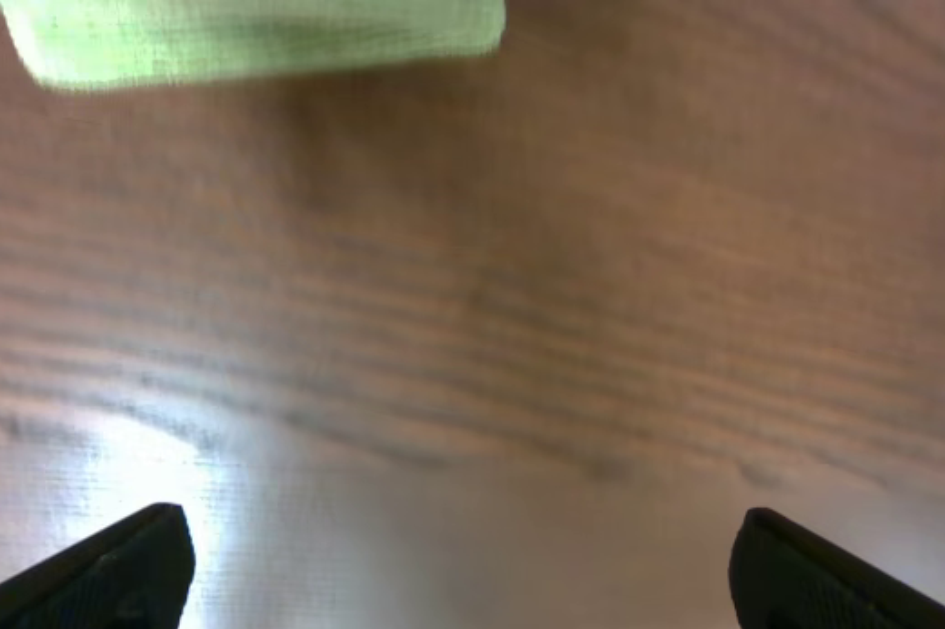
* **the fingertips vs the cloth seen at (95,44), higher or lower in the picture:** Lower
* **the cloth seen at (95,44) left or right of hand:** Left
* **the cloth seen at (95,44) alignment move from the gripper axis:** Left by 0.11 metres and up by 0.07 metres
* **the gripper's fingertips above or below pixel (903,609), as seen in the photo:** Above
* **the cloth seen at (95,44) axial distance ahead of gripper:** 0.13 metres
